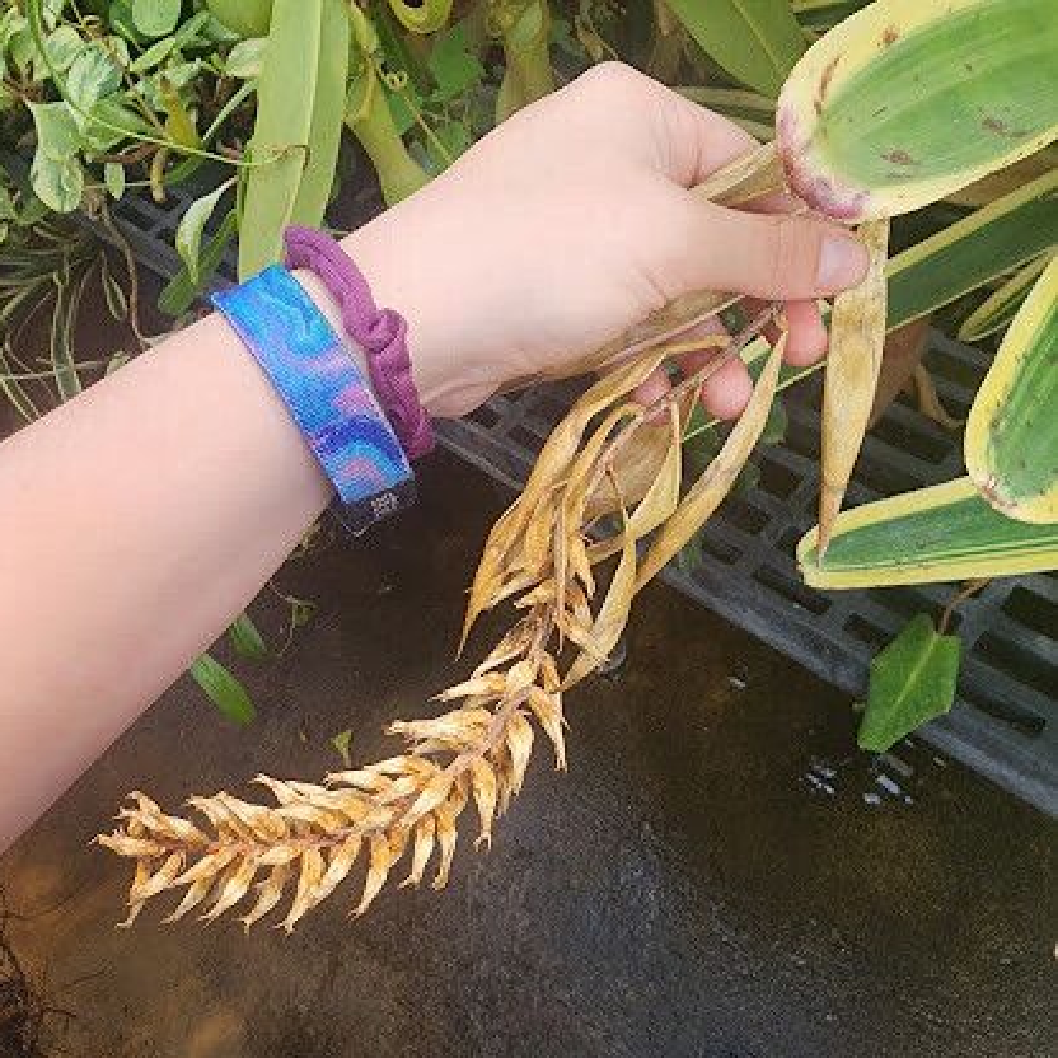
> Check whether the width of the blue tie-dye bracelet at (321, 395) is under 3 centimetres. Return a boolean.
true
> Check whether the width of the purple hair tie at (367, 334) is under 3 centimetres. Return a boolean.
true
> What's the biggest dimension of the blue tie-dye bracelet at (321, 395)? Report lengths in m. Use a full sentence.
Physically, the blue tie-dye bracelet at (321, 395) is about 0.064 metres in length.
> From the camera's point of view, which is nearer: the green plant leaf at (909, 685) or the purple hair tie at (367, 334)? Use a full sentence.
The green plant leaf at (909, 685) and the purple hair tie at (367, 334) differ in depth, and the closer of them is the purple hair tie.
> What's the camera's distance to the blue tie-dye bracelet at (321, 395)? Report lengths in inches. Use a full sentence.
Seen from the camera, the blue tie-dye bracelet at (321, 395) lies at a depth of 19.4 inches.
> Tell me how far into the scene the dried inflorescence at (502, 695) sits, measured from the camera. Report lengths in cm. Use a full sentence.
The depth of the dried inflorescence at (502, 695) is 44.1 centimetres.
